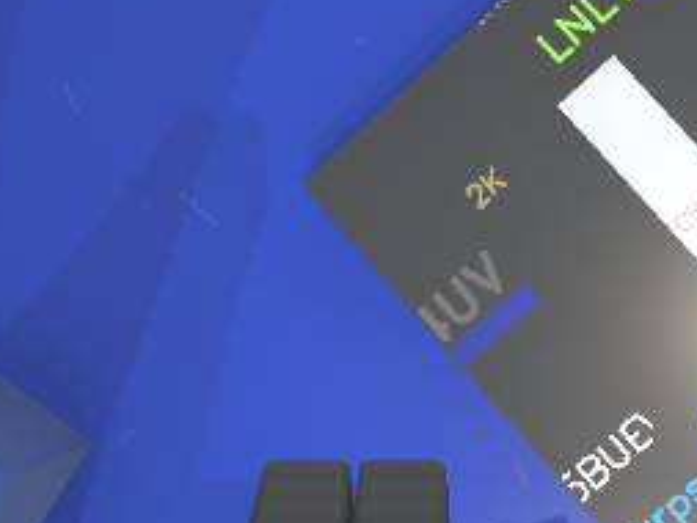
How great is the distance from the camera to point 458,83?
1.176ft

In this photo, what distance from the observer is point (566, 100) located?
0.351 m

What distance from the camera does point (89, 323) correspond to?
0.409 metres

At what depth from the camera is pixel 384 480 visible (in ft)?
0.318
